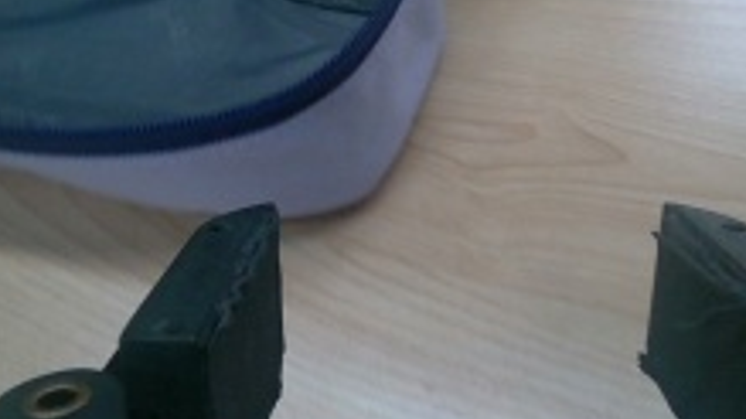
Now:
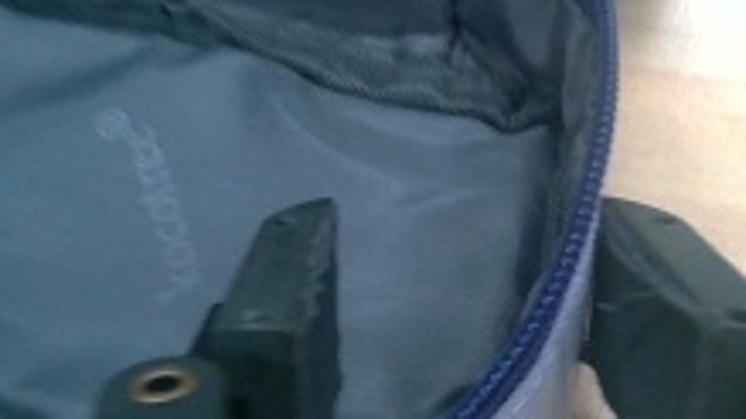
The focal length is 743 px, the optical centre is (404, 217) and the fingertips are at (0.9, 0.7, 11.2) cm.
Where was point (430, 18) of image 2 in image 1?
out of view
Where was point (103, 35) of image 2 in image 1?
out of view
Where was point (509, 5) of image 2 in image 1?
out of view
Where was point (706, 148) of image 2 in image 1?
[518, 25]
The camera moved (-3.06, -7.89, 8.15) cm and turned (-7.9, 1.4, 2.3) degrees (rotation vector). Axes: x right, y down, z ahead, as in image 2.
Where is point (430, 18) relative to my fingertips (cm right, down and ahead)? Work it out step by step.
Match in image 1: out of view, so can't triangulate
Depth ≈ 14.5 cm
Right of the camera = (x - centre x) · depth / focal length = (430 - 404) · 14.5 / 743 = 0.5 cm
Down from the camera = (y - centre y) · depth / focal length = (18 - 217) · 14.5 / 743 = -3.9 cm
From the fingertips = (right, down, depth) - fingertips = (0.5, -3.9, 14.5) - (0.9, 0.7, 11.2) = (-0.4, -4.6, 3.3) cm
Is that point where the fingertips would close? no
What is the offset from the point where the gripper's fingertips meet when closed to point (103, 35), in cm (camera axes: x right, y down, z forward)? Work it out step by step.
Match in image 1: out of view, so can't triangulate
Depth ≈ 16.3 cm
Right of the camera = (x - centre x) · depth / focal length = (103 - 404) · 16.3 / 743 = -6.6 cm
Down from the camera = (y - centre y) · depth / focal length = (35 - 217) · 16.3 / 743 = -4.0 cm
From the fingertips = (right, down, depth) - fingertips = (-6.6, -4.0, 16.3) - (0.9, 0.7, 11.2) = (-7.5, -4.7, 5.1) cm
Is that point where the fingertips would close? no
